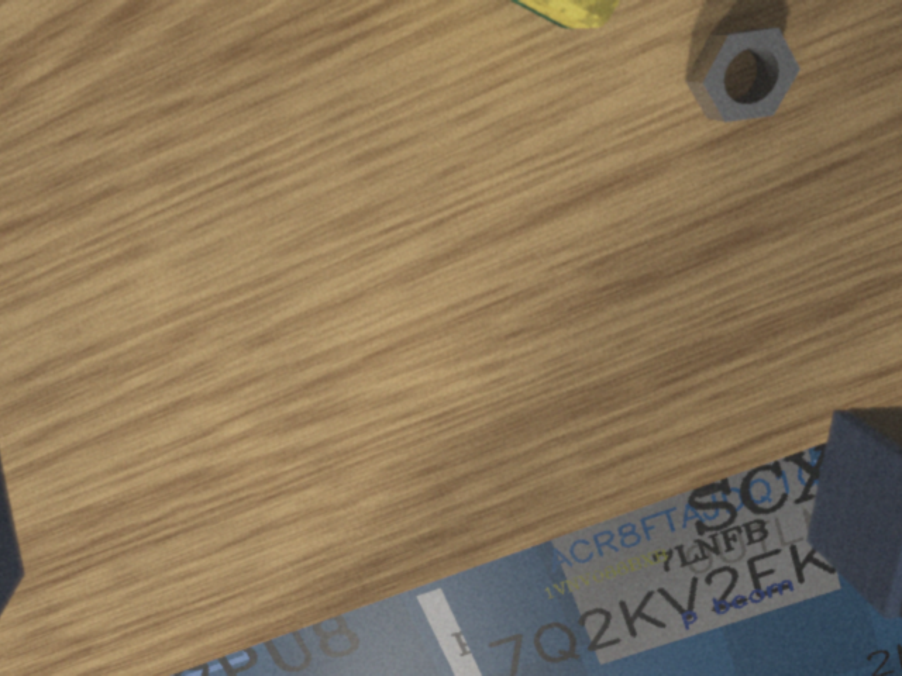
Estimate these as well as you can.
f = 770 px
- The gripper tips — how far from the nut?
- around 14.8 cm
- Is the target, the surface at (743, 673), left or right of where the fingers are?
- right
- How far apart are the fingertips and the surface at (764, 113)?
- around 14.1 cm
